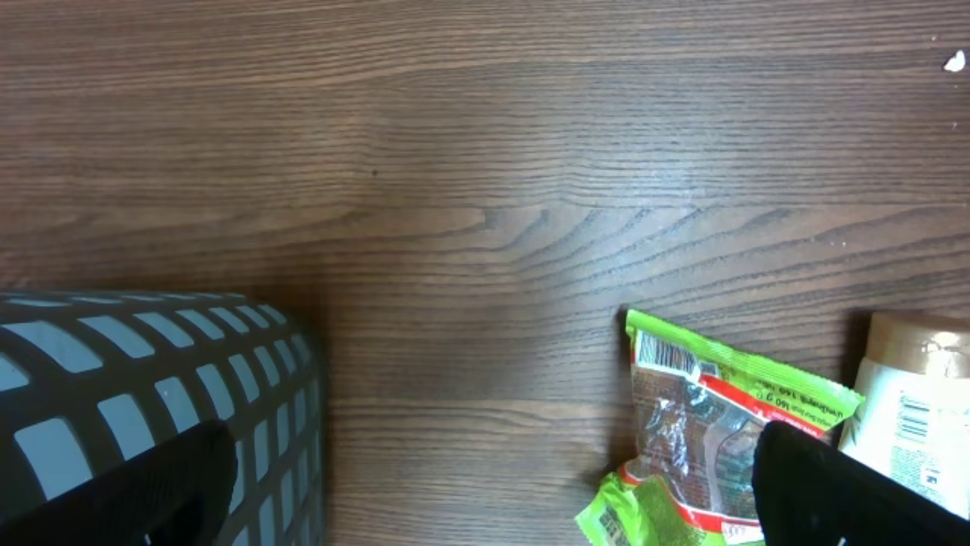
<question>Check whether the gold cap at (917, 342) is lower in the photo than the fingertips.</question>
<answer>no</answer>
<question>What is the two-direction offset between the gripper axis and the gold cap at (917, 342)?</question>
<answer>right: 9.1 inches, down: 3.0 inches</answer>
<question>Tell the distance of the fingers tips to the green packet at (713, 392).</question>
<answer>approximately 8.7 inches</answer>
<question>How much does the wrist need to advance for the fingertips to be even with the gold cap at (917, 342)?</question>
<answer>approximately 5.9 inches</answer>
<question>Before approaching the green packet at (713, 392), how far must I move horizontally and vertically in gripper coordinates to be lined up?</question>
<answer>right: 5.0 inches, down: 4.2 inches</answer>
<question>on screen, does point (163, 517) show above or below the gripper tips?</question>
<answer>below</answer>
